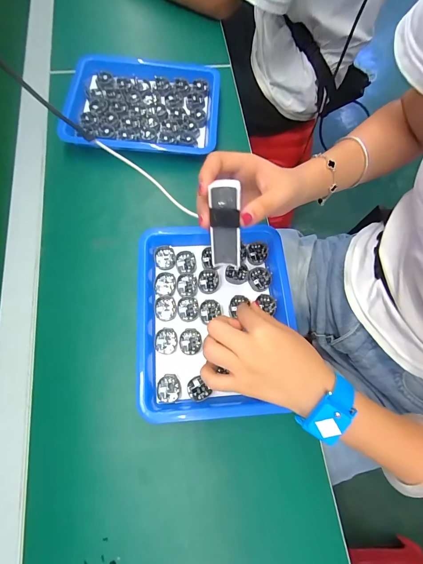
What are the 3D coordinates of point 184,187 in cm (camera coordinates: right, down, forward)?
(-4.0, -13.7, 43.5)

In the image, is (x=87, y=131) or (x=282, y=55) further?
(x=282, y=55)

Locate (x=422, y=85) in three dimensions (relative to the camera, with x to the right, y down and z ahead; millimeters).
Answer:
(192, -178, 274)

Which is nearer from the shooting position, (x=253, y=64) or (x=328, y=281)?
(x=328, y=281)

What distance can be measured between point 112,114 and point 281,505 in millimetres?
530

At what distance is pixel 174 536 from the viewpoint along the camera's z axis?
11.22 inches

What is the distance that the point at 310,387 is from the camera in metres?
0.26

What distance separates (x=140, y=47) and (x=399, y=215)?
0.59 meters

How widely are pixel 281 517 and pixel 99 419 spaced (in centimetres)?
21.1

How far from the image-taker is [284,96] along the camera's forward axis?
65.1cm

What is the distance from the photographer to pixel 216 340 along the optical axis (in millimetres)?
286

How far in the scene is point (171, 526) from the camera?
0.29 m

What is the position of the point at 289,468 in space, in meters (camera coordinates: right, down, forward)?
(0.078, 0.189, 0.304)

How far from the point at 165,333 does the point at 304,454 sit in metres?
0.19

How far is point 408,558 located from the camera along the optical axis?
73.6 centimetres

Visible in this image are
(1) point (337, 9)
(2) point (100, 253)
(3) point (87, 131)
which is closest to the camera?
(2) point (100, 253)

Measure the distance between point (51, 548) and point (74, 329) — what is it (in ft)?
0.68

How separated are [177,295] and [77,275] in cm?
12.6

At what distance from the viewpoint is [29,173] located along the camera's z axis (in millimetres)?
418

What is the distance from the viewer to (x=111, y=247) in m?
0.38

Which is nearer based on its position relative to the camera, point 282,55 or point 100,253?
point 100,253

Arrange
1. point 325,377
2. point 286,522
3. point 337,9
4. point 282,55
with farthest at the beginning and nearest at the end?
point 282,55
point 337,9
point 286,522
point 325,377

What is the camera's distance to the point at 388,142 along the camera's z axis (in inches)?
14.09
